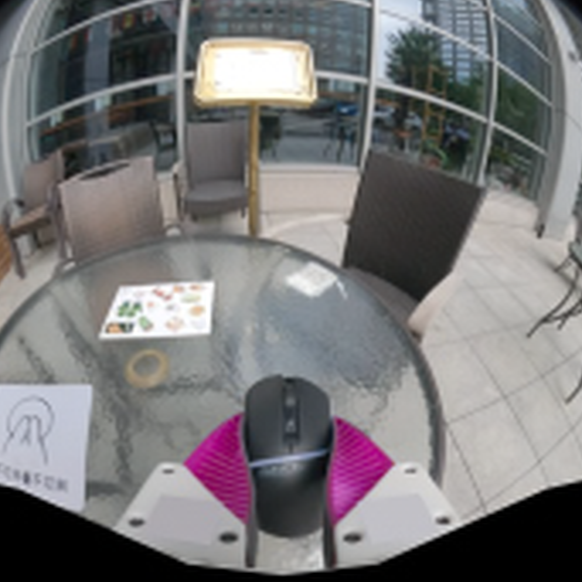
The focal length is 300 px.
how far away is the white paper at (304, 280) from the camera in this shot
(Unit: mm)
635 mm
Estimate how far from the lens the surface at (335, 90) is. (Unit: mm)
2462 mm
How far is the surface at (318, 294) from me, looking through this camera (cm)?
59.9 cm
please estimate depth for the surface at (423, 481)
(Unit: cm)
8.1 cm
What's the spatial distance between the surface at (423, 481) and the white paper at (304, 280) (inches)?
22.1 in
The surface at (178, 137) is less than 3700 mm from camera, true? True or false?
true
